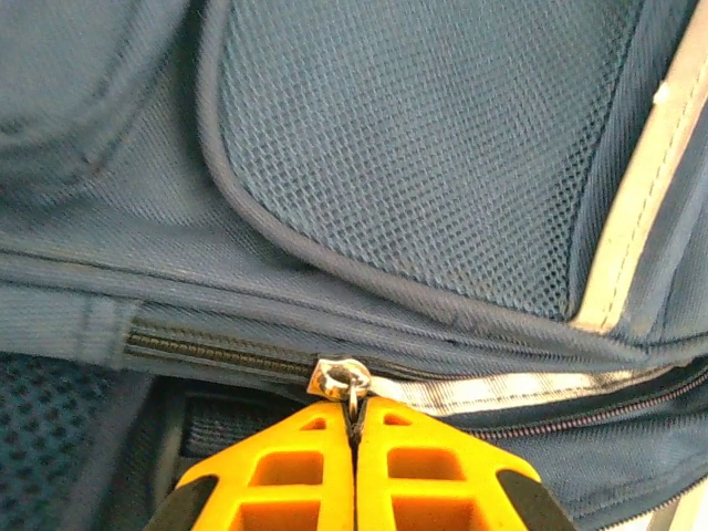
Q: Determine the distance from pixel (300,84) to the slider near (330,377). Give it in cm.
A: 5.9 cm
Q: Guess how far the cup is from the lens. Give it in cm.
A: I don't see the cup anywhere in the frame.
